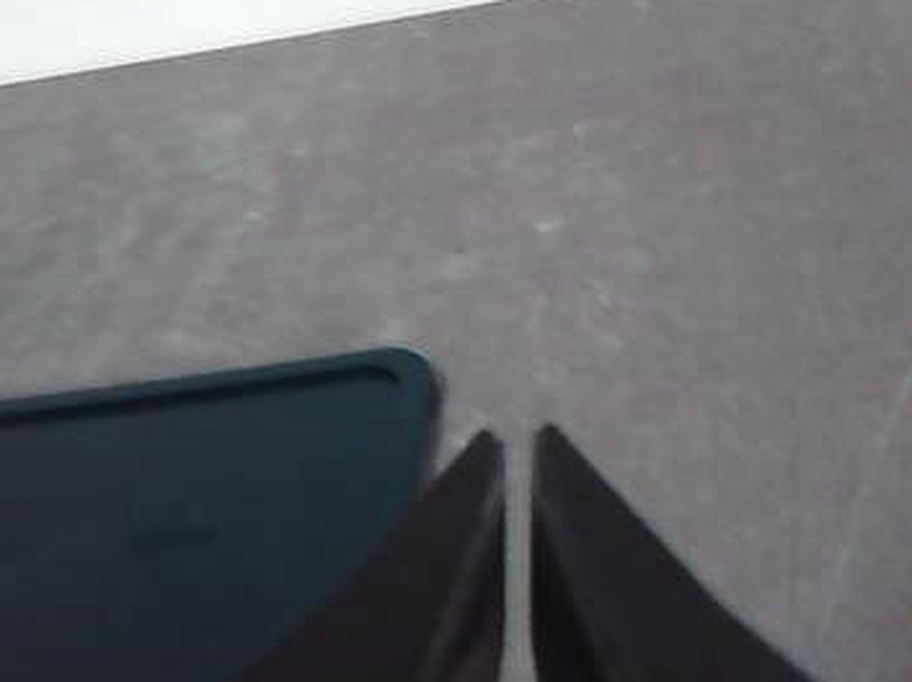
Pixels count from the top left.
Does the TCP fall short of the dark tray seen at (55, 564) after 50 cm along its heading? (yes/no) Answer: No
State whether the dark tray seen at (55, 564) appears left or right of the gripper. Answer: Left
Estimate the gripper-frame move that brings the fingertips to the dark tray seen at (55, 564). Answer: 15.3 cm left, 18.7 cm down, 21.5 cm forward
